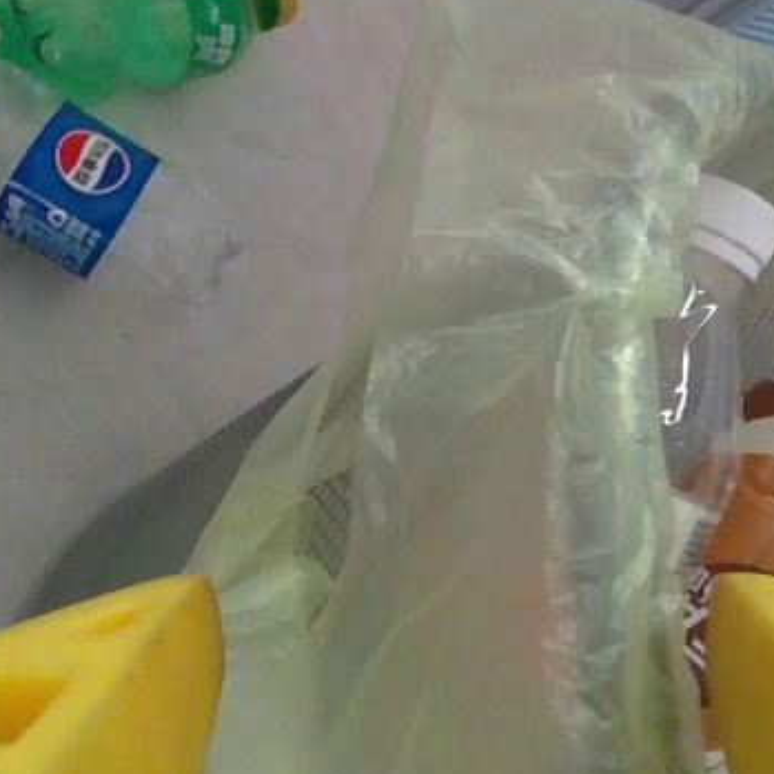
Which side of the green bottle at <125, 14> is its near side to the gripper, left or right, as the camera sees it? Right
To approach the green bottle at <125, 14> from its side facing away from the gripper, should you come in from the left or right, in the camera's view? Left
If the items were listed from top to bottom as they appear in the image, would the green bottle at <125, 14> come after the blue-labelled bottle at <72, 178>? No
